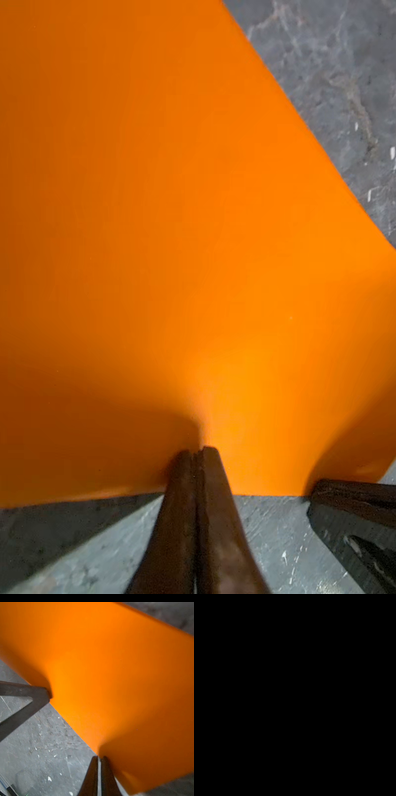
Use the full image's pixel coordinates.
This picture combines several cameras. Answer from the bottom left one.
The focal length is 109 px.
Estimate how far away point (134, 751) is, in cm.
7.4
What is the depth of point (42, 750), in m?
0.163
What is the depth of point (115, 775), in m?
0.089
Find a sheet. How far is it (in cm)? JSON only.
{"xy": [136, 686], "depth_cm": 6.3}
